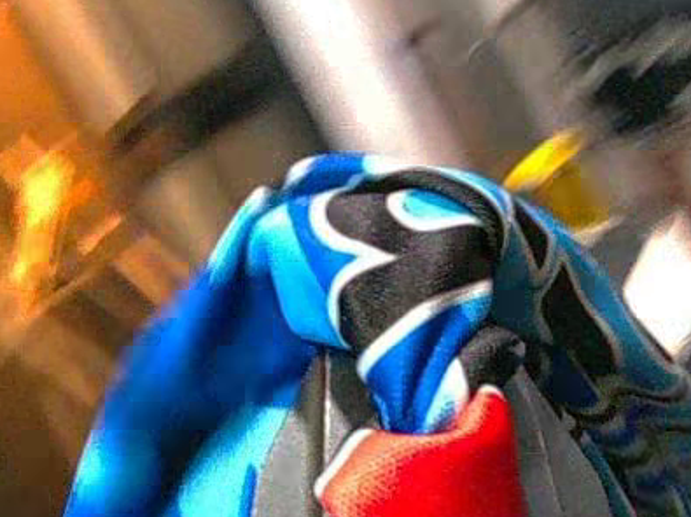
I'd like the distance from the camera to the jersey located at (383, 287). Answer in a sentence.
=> It's 0.08 m away.
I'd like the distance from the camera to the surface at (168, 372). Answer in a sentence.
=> It's 0.10 m away.
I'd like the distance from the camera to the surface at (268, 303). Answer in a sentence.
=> It's 0.10 m away.
